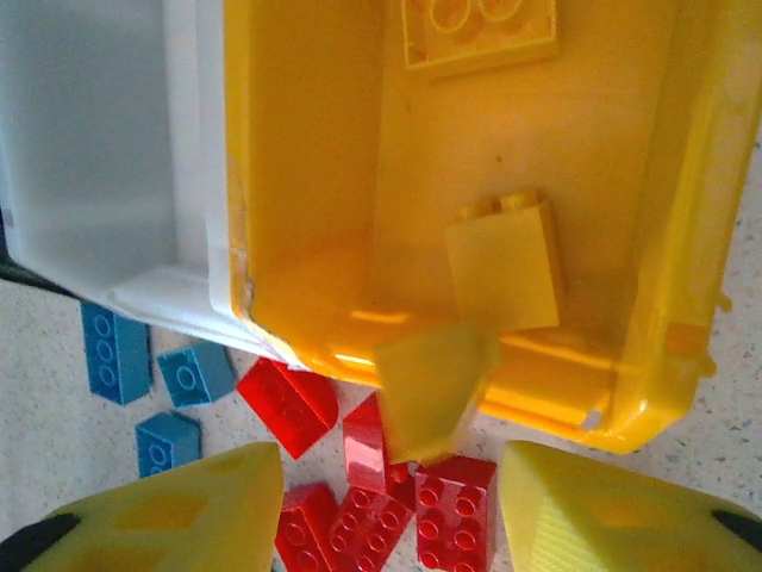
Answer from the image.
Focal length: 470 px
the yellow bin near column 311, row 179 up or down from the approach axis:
up
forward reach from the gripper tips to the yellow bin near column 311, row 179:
8.6 cm
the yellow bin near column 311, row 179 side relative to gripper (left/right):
left
